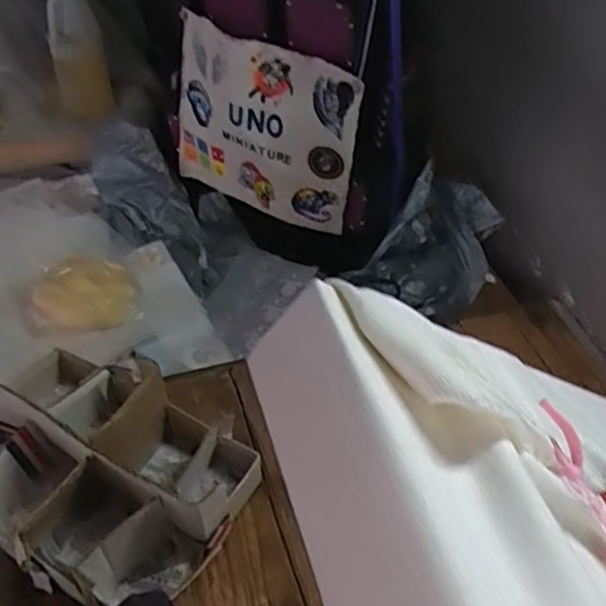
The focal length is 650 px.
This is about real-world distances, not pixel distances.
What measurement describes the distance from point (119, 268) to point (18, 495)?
0.40 metres

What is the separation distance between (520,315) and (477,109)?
354 millimetres

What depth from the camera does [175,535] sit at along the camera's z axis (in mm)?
654

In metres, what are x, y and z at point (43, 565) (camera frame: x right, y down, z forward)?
(-0.240, 0.244, 0.606)

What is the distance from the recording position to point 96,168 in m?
1.08

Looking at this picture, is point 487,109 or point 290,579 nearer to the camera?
point 290,579

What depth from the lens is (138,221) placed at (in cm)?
110.3

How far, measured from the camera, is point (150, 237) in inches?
43.81

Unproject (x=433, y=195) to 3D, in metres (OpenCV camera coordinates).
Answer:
(0.211, -0.173, 1.035)

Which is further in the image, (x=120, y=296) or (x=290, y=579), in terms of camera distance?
(x=120, y=296)

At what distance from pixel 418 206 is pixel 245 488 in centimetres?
51.4

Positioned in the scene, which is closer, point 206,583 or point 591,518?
point 591,518

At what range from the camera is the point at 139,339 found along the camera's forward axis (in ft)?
3.25

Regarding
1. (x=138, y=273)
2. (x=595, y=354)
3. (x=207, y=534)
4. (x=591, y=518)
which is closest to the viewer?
(x=591, y=518)

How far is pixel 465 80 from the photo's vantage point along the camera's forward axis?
1037 mm

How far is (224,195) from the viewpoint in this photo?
40.85 inches

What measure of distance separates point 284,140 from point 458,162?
1.198 feet

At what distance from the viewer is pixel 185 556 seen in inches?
26.22

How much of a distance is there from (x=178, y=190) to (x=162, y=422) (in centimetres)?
48.2

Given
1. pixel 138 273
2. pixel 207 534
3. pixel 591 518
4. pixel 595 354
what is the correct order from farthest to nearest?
pixel 138 273
pixel 595 354
pixel 207 534
pixel 591 518

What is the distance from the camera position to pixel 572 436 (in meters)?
0.22

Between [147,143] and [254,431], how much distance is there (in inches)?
19.73

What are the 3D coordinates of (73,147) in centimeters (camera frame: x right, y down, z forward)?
(-38.7, -26.4, 112.0)
